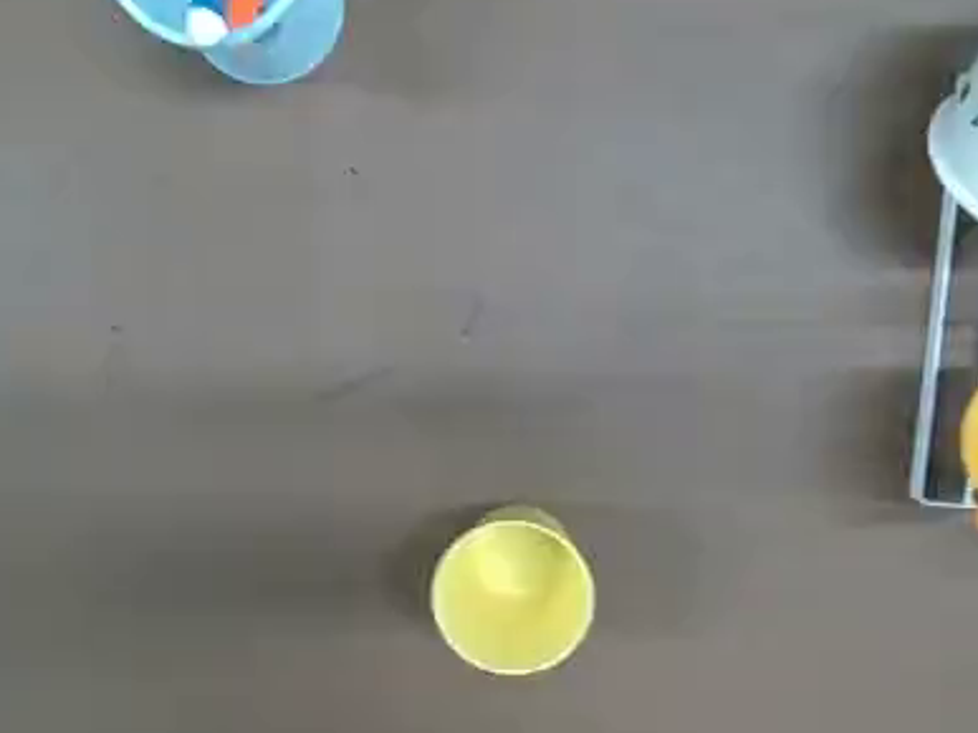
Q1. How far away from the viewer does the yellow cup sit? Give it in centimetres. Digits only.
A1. 48.1

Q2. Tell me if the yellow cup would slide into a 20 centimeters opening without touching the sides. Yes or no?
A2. yes

